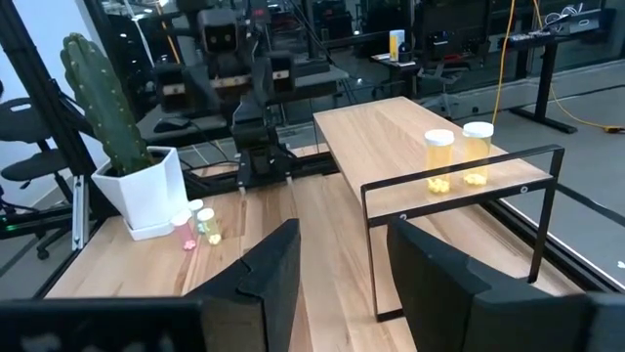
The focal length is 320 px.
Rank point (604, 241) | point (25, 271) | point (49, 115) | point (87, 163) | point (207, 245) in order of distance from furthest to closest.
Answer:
point (25, 271), point (604, 241), point (87, 163), point (49, 115), point (207, 245)

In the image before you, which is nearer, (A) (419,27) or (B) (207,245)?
(B) (207,245)

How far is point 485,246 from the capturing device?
444 millimetres

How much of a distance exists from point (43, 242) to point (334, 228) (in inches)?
99.47

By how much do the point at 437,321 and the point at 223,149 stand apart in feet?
3.265

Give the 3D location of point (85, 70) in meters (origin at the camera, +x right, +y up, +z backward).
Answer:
(-0.345, 0.154, -0.462)

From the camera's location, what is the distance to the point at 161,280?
19.04 inches

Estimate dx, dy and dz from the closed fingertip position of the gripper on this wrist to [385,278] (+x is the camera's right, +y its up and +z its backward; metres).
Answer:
(0.078, -0.118, -0.312)

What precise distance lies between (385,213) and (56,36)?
353.5 centimetres

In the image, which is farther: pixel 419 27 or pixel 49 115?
pixel 419 27

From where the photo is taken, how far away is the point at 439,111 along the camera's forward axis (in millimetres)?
3309

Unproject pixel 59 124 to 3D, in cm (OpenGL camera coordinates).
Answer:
(-49.5, 9.6, -59.5)

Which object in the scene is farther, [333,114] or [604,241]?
[604,241]

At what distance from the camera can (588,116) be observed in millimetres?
2747

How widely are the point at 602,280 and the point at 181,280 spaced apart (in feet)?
1.775

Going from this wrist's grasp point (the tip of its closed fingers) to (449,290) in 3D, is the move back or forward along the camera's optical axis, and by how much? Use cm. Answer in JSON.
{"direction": "back", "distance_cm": 4.4}

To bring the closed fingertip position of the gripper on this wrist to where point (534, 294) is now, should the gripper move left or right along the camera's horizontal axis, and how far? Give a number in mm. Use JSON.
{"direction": "right", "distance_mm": 29}

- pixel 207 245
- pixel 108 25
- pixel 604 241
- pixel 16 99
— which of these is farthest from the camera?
pixel 108 25

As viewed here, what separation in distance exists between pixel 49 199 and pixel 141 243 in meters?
2.541

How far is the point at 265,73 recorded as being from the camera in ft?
1.448

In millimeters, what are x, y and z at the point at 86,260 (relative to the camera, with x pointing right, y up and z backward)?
(-414, -152, -557)

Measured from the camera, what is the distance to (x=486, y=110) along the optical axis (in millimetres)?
3237

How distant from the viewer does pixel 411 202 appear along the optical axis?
310mm

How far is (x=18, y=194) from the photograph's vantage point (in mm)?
2183

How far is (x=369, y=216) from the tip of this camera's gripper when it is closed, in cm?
19.8

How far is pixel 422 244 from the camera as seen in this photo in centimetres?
8.2

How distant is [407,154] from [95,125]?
0.488 meters
